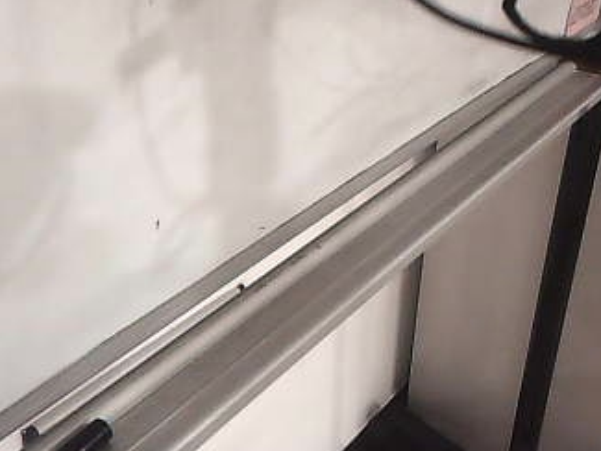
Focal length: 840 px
farther from camera: point (x=583, y=291) or the whiteboard tray located at (x=252, y=339)?
Answer: point (x=583, y=291)
Not the pixel distance, the real one: how far is point (x=418, y=195) from the whiteboard tray located at (x=252, y=339) (metres)?
Answer: 0.247
Camera distance of point (x=257, y=119) (metres)?
Answer: 0.541
Along the optical axis, what's the offset from point (x=418, y=195) to point (x=596, y=318) (metres)?
Answer: 0.623
camera to point (x=213, y=383) distance pls
Report lengths in metres.
Answer: 0.521
What's the depth of point (x=470, y=448) in this frame (metres)?
Answer: 1.632
Measure the straight-line distance from point (x=470, y=448) to point (x=213, y=383). Report lengths in metres.
Answer: 1.216
Give me the range from the camera to point (x=522, y=372). Report lengths in metres.
Answer: 1.466
